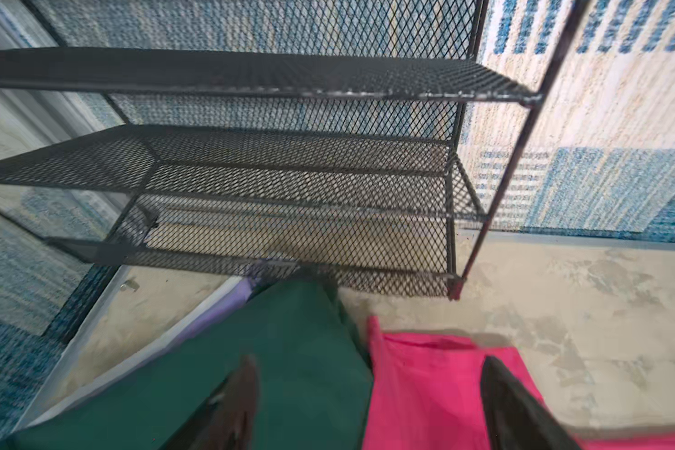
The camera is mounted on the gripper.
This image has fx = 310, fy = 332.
The dark green t-shirt @ (x=304, y=369) appears at a camera distance of 8.6 inches.
The arm's lateral step to align the jaws with the dark green t-shirt @ (x=304, y=369) is 1.7 inches left.
